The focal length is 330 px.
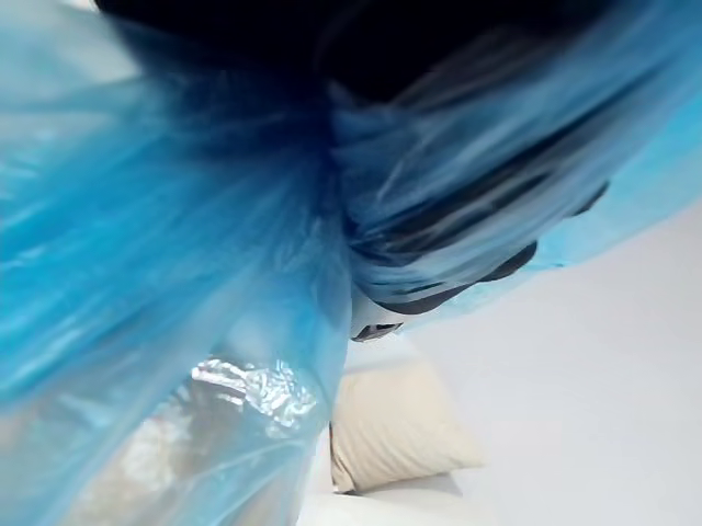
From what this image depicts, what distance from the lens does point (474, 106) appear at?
0.099m

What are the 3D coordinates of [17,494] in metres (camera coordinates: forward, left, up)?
(0.084, 0.091, -0.059)

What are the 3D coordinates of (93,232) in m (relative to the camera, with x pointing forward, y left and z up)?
(0.119, 0.096, 0.015)

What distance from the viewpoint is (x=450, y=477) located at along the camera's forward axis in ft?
2.675

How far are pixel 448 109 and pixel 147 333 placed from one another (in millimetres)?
136

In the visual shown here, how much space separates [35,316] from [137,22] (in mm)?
91

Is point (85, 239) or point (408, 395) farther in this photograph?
point (408, 395)

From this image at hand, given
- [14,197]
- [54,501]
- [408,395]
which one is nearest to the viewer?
[54,501]

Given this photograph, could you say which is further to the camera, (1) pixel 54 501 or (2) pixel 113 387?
(2) pixel 113 387

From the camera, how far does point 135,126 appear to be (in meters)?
0.122

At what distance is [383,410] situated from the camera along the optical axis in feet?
2.782

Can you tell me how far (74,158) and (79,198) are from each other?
0.016 m

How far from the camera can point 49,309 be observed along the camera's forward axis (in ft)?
0.344

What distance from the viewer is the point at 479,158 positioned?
11.8 centimetres

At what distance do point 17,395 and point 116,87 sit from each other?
110 millimetres

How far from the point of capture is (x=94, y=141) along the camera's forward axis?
0.122m

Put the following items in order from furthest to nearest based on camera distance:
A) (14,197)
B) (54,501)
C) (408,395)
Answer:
(408,395) > (14,197) > (54,501)

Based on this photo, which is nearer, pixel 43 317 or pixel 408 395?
pixel 43 317

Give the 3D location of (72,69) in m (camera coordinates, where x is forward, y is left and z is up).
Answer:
(0.128, 0.113, 0.080)

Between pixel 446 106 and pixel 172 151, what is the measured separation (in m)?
0.098

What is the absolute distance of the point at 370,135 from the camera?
4.04 inches

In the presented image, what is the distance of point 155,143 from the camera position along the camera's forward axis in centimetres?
12.2
